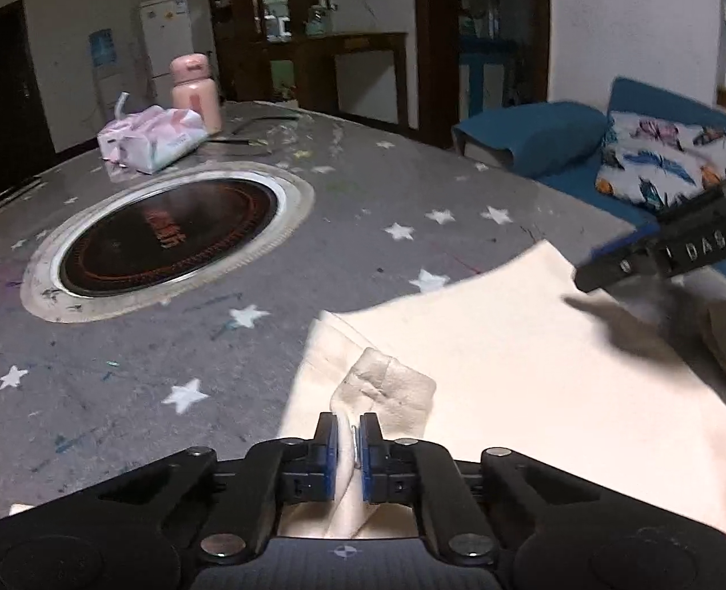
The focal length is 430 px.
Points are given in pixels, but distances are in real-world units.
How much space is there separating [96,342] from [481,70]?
127.89 inches

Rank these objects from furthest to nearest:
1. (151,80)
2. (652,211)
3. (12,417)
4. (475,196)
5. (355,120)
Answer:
(151,80) → (355,120) → (652,211) → (475,196) → (12,417)

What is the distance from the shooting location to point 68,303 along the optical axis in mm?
292

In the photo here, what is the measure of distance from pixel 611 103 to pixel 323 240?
1.595 meters

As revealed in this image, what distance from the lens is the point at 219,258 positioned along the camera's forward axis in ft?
1.082

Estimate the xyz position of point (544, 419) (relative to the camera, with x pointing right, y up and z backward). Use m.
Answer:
(0.086, -0.057, -0.181)

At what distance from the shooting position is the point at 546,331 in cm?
23.0

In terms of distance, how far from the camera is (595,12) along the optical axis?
130.4cm

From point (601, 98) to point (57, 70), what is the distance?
15.237 ft

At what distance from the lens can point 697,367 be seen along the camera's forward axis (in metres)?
0.201

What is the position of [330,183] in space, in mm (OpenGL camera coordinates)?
(-34, 116, -433)

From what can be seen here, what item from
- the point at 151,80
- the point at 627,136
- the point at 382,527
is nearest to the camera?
the point at 382,527

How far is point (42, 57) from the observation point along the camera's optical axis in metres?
2.870

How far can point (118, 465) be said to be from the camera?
171 mm

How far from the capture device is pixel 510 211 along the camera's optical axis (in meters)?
0.367

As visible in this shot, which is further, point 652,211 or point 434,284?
point 652,211

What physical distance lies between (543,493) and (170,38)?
4616 mm

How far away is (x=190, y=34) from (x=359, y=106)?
223.6 cm

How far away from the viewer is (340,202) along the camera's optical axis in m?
0.394

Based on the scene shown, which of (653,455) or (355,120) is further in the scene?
(355,120)

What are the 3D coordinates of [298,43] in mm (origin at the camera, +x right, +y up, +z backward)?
(-314, 1279, -1861)

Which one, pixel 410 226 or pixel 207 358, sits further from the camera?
pixel 410 226

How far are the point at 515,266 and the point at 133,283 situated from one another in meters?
0.296
